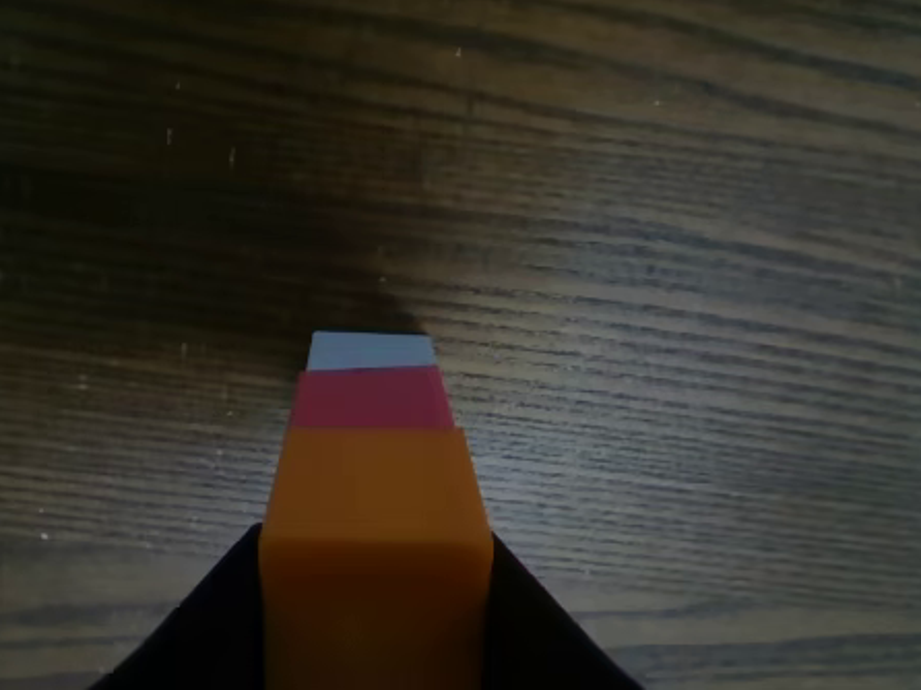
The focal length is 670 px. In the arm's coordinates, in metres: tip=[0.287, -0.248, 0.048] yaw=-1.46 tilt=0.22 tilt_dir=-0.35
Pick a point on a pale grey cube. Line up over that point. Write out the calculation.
Pale grey cube: pixel (374, 352)
Going straight down, the gripper lands at: (364, 567)
Offset right in the picture ≈ 0.004 m
Offset up in the picture ≈ 0.018 m
Picture right, in the arm's axes = (cos(yaw), sin(yaw)) = (cos(-1.46), sin(-1.46)) = (0.111, -0.994)
Picture up, in the arm's axes = (-sin(yaw), cos(yaw)) = (0.994, 0.111)
Move = offset right * picture right + offset up * picture up = 0.004 * (0.111, -0.994) + 0.018 * (0.994, 0.111) = (0.018, -0.002) m
New position = tip + move = (0.287, -0.248) + (0.018, -0.002) = (0.305, -0.250) m
Distance to move = sqrt(0.018^2 + (-0.002)^2) = 0.018 m
Lined up to begin with (within 0.02 m)? 0.018 < 0.02, so yes
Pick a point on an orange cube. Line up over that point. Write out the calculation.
Orange cube: pixel (374, 503)
Going straight down, the gripper lands at: (364, 567)
Offset right in the picture ≈ 0.001 m
Offset up in the picture ≈ 0.016 m
Picture right, in the arm's axes = (cos(yaw), sin(yaw)) = (cos(-1.46), sin(-1.46)) = (0.111, -0.994)
Picture up, in the arm's axes = (-sin(yaw), cos(yaw)) = (0.994, 0.111)
Move = offset right * picture right + offset up * picture up = 0.001 * (0.111, -0.994) + 0.016 * (0.994, 0.111) = (0.016, 0.001) m
New position = tip + move = (0.287, -0.248) + (0.016, 0.001) = (0.303, -0.247) m
Distance to move = sqrt(0.016^2 + 0.001^2) = 0.016 m
Lined up to begin with (within 0.02 m)? 0.016 < 0.02, so yes
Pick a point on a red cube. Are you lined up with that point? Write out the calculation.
Red cube: pixel (372, 397)
Going straight down, the gripper lands at: (364, 567)
Offset right in the picture ≈ 0.003 m
Offset up in the picture ≈ 0.018 m
Picture right, in the arm's axes = (cos(yaw), sin(yaw)) = (cos(-1.46), sin(-1.46)) = (0.111, -0.994)
Picture up, in the arm's axes = (-sin(yaw), cos(yaw)) = (0.994, 0.111)
Move = offset right * picture right + offset up * picture up = 0.003 * (0.111, -0.994) + 0.018 * (0.994, 0.111) = (0.018, -0.001) m
New position = tip + move = (0.287, -0.248) + (0.018, -0.001) = (0.305, -0.249) m
Distance to move = sqrt(0.018^2 + (-0.001)^2) = 0.018 m
Lined up (within 0.02 m)? 0.018 < 0.02, so yes
